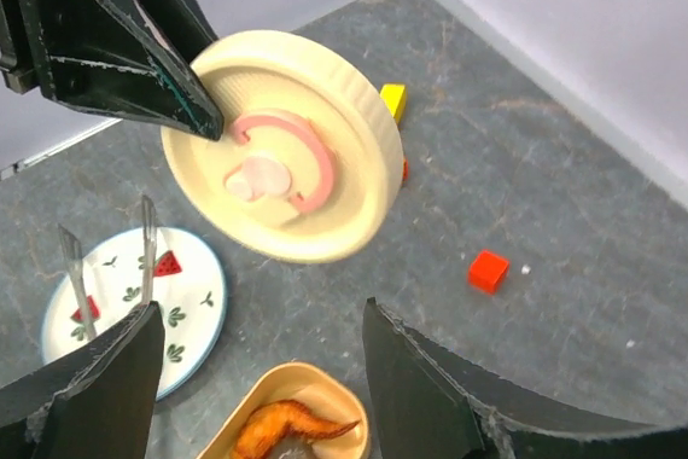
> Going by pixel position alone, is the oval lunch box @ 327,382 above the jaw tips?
no
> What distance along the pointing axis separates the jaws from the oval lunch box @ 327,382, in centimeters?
roughly 11 centimeters
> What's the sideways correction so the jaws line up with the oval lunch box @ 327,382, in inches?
right by 2 inches
